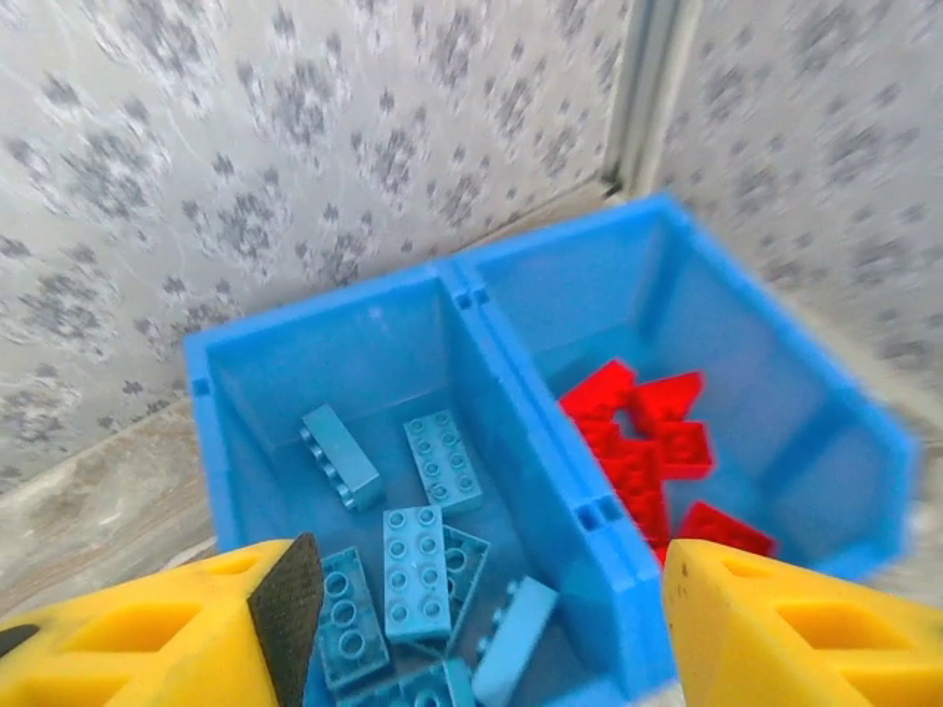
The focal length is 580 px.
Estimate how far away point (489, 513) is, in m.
0.355
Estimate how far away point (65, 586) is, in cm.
33.6
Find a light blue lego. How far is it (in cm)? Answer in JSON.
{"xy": [506, 654], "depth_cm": 28.1}
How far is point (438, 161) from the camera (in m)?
0.451
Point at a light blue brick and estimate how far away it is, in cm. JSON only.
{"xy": [414, 544], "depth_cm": 30.5}
